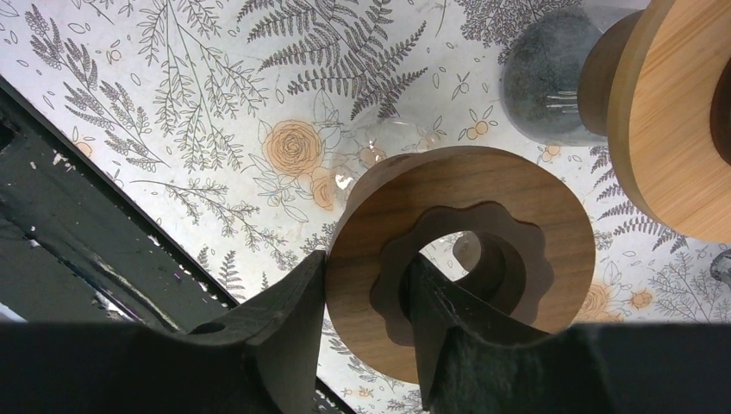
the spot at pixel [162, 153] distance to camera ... 25.2 centimetres
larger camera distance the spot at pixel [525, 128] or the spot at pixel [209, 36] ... the spot at pixel [525, 128]
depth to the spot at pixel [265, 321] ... 7.7 centimetres
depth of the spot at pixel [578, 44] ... 25.4 centimetres
